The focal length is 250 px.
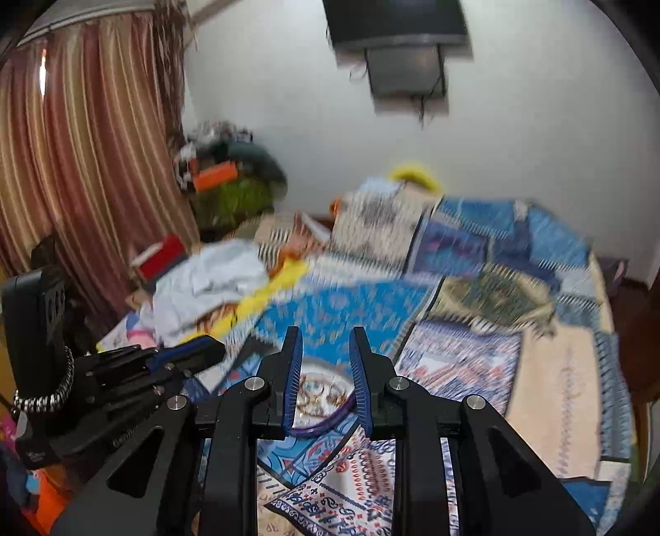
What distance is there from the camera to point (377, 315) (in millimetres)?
395

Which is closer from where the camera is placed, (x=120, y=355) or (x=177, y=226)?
(x=120, y=355)

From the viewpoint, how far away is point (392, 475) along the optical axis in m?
0.171

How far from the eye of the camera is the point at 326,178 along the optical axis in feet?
5.232

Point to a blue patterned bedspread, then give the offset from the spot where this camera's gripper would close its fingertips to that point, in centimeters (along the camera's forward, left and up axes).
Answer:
[474,313], offset (22.2, -24.4, -2.9)

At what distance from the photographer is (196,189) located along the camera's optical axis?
4.470 ft

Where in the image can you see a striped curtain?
[83, 165]

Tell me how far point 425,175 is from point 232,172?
1.142 metres

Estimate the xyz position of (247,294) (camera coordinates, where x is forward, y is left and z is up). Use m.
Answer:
(0.749, 0.224, -0.065)

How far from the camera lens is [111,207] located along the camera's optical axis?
1.221 m

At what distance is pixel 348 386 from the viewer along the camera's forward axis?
28.0cm

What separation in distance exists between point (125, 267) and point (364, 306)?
167.1 centimetres

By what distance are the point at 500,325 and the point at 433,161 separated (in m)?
1.198

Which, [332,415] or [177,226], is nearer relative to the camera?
[332,415]

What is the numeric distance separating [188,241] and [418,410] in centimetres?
194.3

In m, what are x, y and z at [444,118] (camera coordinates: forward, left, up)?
(1.046, -0.644, 0.807)

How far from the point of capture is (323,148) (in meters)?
1.474

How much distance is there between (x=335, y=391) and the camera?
27.9 cm

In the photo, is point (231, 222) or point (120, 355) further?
point (231, 222)
